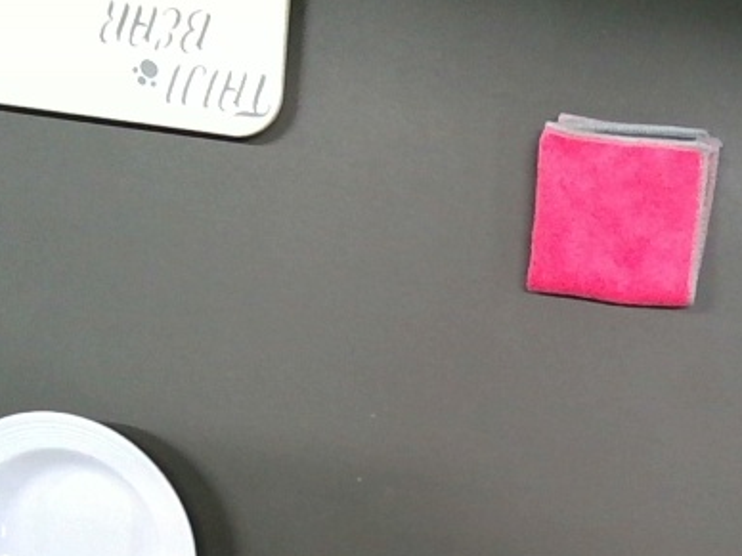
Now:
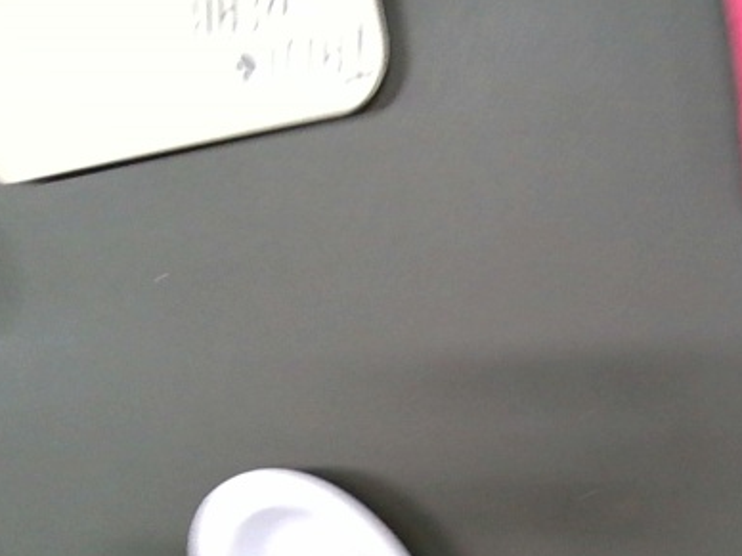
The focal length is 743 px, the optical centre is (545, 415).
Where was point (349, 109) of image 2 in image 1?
[233, 135]
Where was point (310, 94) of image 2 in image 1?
[202, 112]
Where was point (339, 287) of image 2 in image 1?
[181, 270]
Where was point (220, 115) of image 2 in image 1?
[107, 100]
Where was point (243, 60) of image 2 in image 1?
[144, 65]
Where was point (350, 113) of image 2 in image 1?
[234, 138]
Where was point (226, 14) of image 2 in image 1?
[140, 25]
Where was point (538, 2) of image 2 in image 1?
[408, 112]
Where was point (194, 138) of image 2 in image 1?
[72, 109]
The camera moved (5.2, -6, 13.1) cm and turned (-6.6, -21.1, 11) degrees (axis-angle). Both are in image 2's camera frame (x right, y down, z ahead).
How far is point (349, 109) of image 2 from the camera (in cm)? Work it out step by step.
Match in image 1: (233, 135)
Lens distortion: small
Corrected for the turn = (233, 135) rotated by (6.6, 21.1, -11) degrees = (463, 101)
Shift in x = 463 - 349 = 114 px
Pixels from centre = 463 - 545 = -82 px
Depth = (focal length * move right - pixels from centre * move ahead) / shift = (743 * 5.2 - (-82) * 13.1) / 114 = (3863.6 - (-1074.2)) / 114 = 4937.8 / 114 = 43.3 cm
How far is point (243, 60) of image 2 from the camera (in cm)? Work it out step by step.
Match in image 1: (144, 65)
Lens distortion: small
Corrected for the turn = (144, 65) rotated by (6.6, 21.1, -11) degrees = (378, 62)
Shift in x = 378 - 243 = 135 px
Pixels from centre = 378 - 545 = -167 px
Depth = (focal length * move right - pixels from centre * move ahead) / shift = (743 * 5.2 - (-167) * 13.1) / 135 = (3863.6 - (-2187.7)) / 135 = 6051.3 / 135 = 44.8 cm
